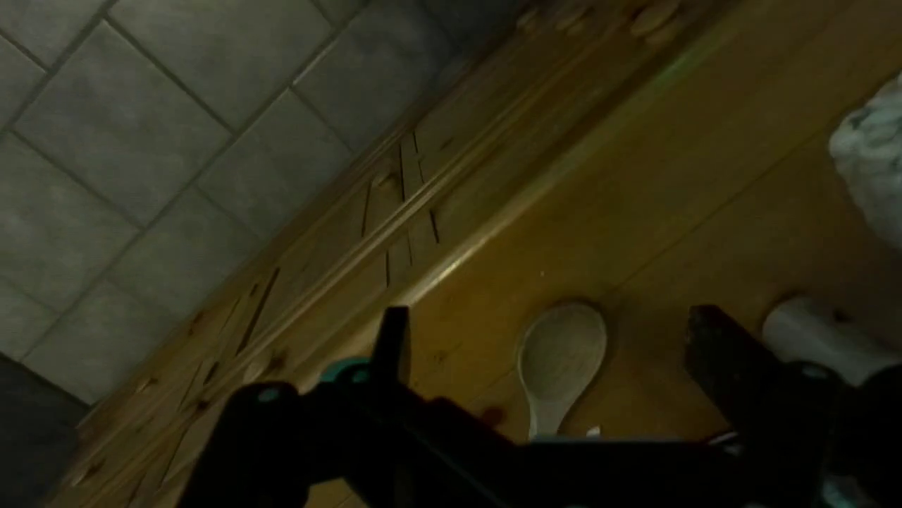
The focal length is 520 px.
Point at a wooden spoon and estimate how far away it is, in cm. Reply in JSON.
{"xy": [561, 350], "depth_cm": 31.9}
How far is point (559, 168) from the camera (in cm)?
27.7
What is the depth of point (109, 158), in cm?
103.2
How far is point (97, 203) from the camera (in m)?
1.08
